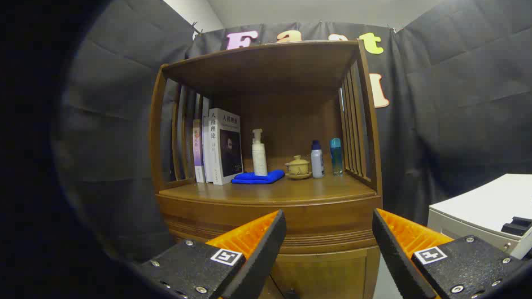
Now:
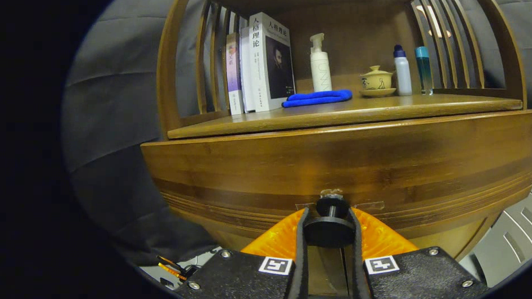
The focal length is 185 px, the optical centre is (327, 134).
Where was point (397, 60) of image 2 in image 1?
[313, 152]
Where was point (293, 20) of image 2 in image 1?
[244, 105]
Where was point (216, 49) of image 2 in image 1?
[185, 132]
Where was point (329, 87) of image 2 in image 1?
[264, 170]
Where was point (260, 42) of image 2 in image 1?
[215, 134]
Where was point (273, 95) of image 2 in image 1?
[224, 174]
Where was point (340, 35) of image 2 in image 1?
[278, 123]
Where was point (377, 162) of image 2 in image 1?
hidden
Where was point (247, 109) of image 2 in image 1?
[207, 180]
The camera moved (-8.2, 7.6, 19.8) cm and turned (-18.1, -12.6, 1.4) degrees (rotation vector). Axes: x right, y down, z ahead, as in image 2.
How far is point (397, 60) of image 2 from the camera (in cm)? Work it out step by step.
Same point in image 1: (313, 152)
Lens distortion: too large to triangulate
Depth by eye ≈ 38.5 cm
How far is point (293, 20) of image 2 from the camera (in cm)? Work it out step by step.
Same point in image 1: (244, 105)
Lens distortion: too large to triangulate
Depth by eye ≈ 48.4 cm
